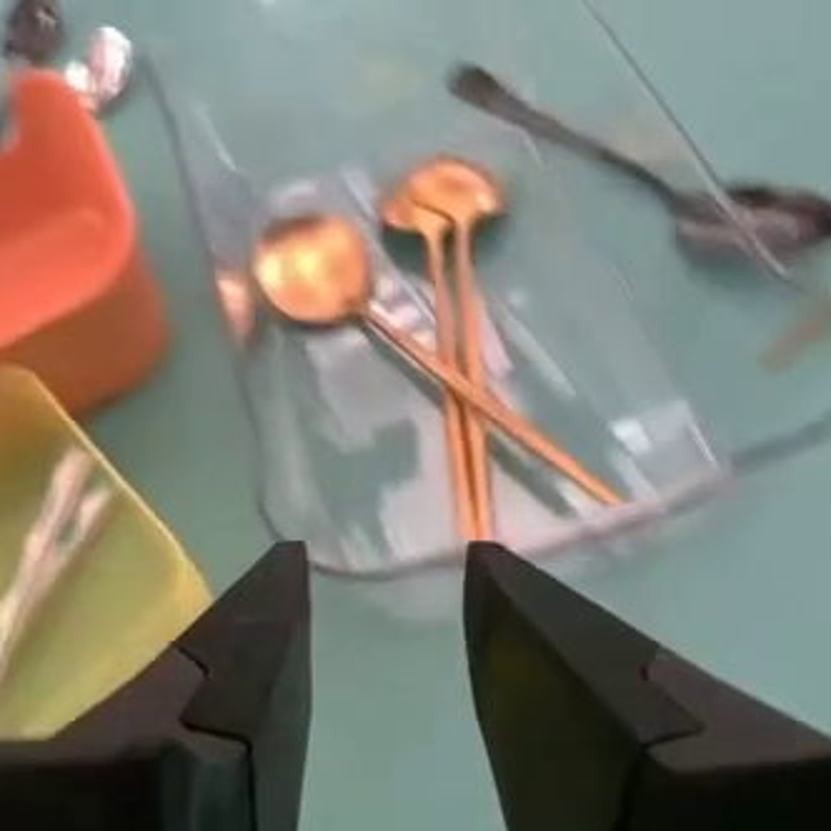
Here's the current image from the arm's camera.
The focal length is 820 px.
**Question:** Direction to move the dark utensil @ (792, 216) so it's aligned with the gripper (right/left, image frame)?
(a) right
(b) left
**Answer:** (b) left

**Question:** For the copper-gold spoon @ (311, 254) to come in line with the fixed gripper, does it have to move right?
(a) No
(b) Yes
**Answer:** (b) Yes

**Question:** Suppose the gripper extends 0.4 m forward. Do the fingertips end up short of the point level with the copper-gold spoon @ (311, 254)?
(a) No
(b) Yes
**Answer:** (a) No

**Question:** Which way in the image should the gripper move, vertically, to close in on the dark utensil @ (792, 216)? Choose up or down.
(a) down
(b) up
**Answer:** (b) up

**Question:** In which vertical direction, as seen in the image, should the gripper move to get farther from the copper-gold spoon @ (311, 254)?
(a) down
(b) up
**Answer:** (a) down

